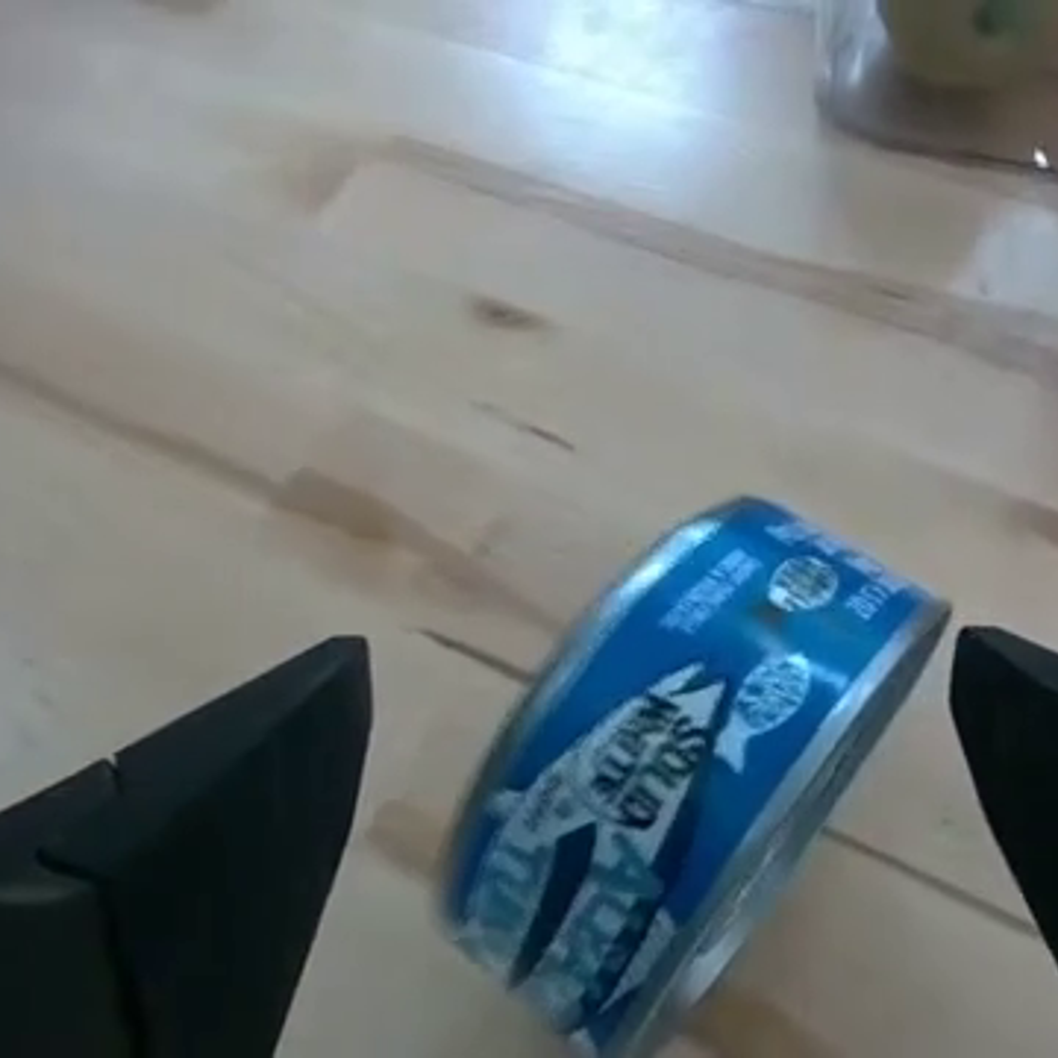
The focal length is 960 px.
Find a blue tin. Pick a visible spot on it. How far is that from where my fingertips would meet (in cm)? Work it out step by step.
Where the fingertips would meet: at (687, 682), depth ≈ 10.9 cm
Blue tin: at (671, 756), depth ≈ 10.9 cm
Forward = object depth - fingertip depth = 10.9 - 10.9 = 0.0 cm
Right of the fingertips ≈ -0.2 cm
Down from the fingertips ≈ 0.9 cm
Straight-line distance = √(forward² + right² + down²) = √(0.0² + (-0.2)² + 0.9²) = 0.9 cm
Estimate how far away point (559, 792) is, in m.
0.113
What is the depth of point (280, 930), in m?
0.082
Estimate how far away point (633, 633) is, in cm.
11.7
